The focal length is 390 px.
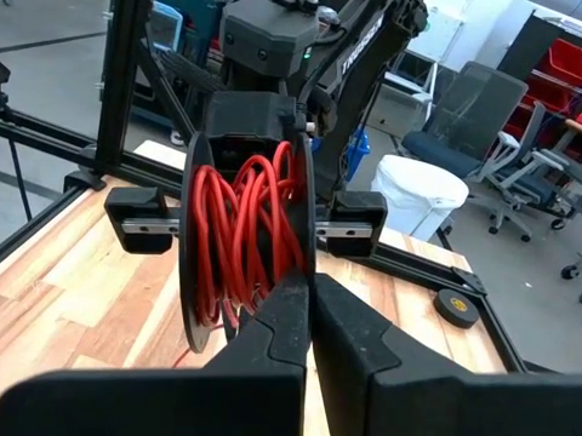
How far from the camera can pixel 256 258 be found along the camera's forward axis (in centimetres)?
12.0

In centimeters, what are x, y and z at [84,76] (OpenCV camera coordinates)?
(-157.7, -107.6, 290.8)

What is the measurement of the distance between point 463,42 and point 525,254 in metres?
2.389

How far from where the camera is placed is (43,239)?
0.496m

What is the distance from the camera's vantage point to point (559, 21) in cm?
423.8

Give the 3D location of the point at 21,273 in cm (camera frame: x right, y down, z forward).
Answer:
(-31.6, 6.5, 44.1)

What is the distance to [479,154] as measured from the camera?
2.827 m

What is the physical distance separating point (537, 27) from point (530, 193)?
66.05 inches

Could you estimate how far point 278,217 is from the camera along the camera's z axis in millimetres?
119

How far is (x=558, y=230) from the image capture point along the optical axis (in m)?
4.026

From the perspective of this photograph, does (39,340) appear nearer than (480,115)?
Yes

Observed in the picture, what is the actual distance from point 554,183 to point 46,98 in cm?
424.5

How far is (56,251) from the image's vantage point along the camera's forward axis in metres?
0.487

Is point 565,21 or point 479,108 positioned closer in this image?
point 479,108

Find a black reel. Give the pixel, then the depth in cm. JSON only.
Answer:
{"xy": [193, 291], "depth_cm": 11.7}

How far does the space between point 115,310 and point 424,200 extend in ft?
5.082

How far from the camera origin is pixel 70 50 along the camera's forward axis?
3.272 metres

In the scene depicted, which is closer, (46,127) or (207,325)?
(207,325)
